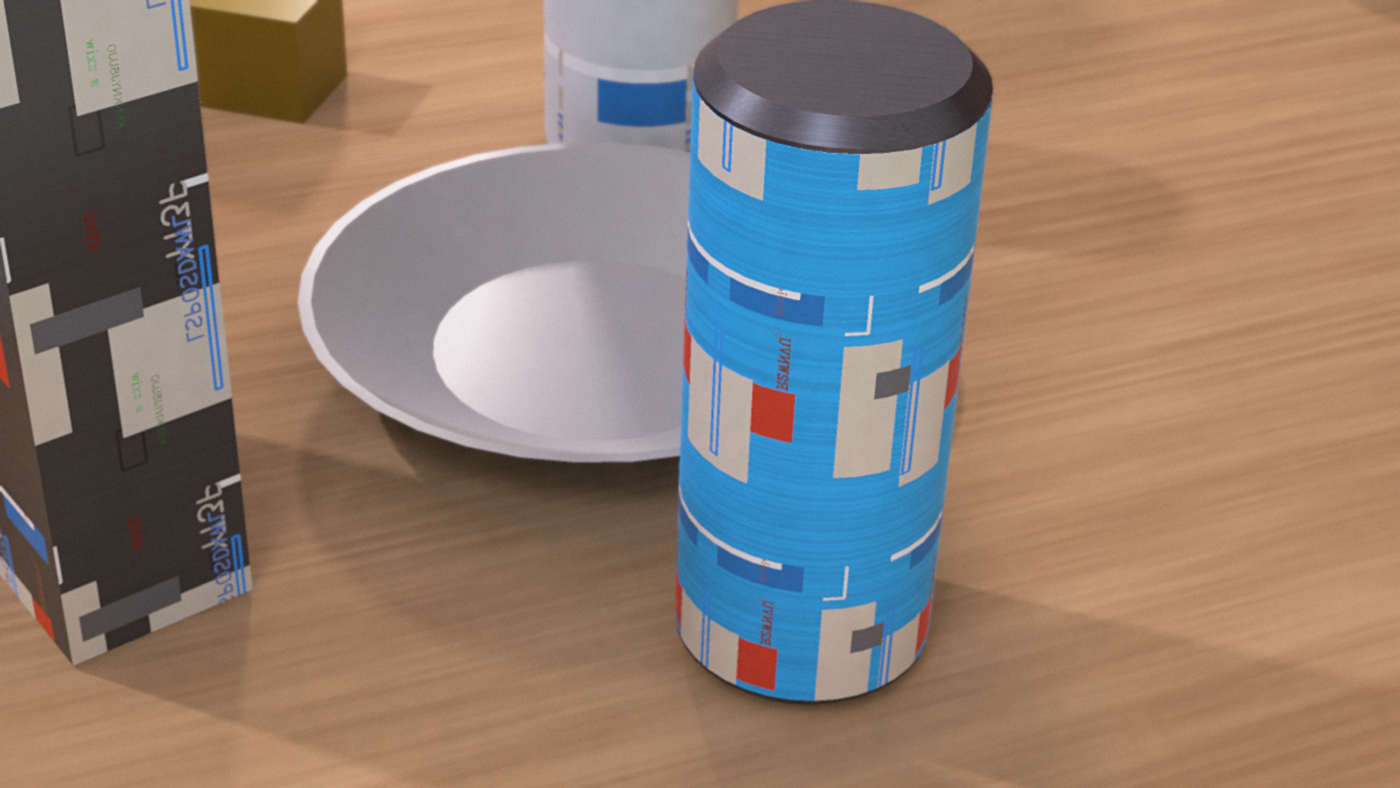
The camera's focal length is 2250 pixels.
camera range to the can at (823, 341) (centimeters): 39.9
distance from camera to the plate at (516, 301) (centimeters): 56.5
estimated depth of the cube at (268, 55) (centimeters): 63.5
depth to the point at (1387, 112) (centimeters): 67.3
